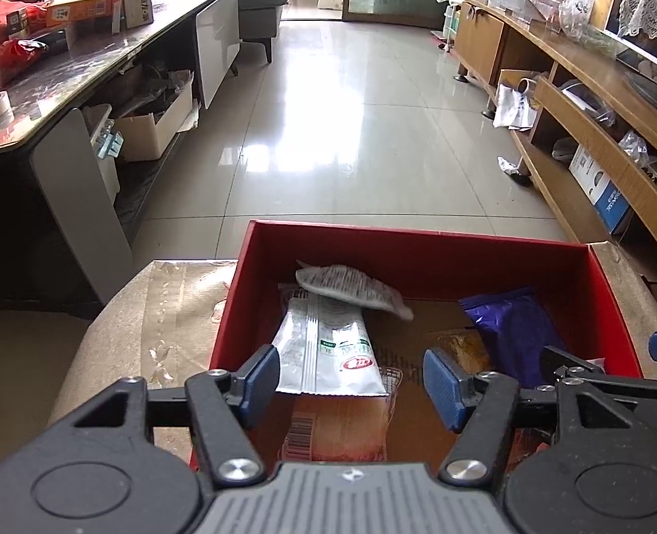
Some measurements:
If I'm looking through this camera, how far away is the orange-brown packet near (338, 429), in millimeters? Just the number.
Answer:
203
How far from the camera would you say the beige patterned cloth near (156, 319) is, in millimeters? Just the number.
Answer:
297
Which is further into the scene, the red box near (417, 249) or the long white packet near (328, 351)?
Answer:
red box
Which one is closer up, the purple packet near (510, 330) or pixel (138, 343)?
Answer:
purple packet near (510, 330)
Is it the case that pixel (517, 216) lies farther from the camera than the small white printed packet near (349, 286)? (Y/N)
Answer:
Y
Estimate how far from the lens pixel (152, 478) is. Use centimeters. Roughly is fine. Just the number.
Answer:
5
